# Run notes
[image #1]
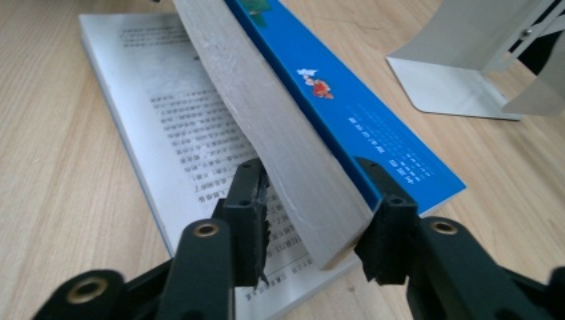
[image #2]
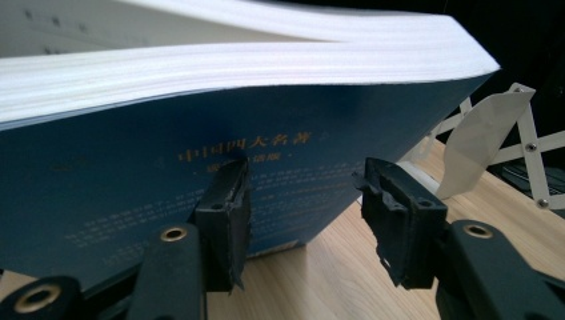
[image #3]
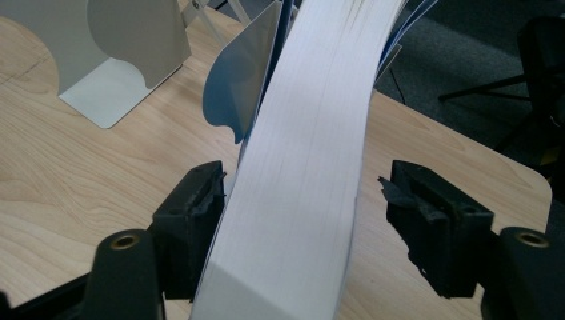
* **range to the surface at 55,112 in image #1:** 17.7cm
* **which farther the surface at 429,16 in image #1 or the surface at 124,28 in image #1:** the surface at 429,16 in image #1
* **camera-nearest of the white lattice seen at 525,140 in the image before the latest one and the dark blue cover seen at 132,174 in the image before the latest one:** the dark blue cover
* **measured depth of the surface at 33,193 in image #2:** 9.7cm
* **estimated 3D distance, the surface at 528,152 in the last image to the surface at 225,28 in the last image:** 127.8cm
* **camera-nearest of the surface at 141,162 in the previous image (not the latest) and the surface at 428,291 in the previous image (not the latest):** the surface at 141,162 in the previous image (not the latest)
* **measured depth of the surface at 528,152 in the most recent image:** 113.2cm
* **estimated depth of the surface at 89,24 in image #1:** 21.8cm
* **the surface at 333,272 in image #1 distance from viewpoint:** 15.5cm
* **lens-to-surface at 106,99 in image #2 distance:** 8.2cm
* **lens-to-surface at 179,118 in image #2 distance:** 9.4cm
